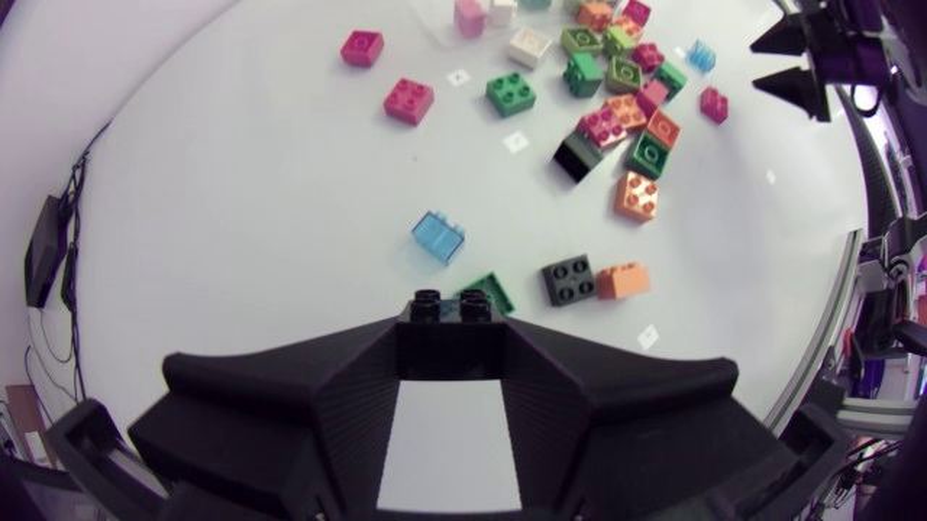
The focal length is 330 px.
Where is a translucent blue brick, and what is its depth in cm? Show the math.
Position in the image: (439, 236)
Edge pixels: (420, 222), (457, 250)
Apparent span = √((457 − 420)² + (250 − 222)²) = 46 px
Actual span ≈ 3.1 cm
Depth = focal length × actual span ÷ apparent span = 330 × 3.1 ÷ 46 = 22.2 cm
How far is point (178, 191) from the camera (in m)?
0.268
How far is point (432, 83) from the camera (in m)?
0.279
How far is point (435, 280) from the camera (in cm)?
24.3
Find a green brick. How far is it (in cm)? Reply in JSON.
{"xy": [510, 93], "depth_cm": 25.1}
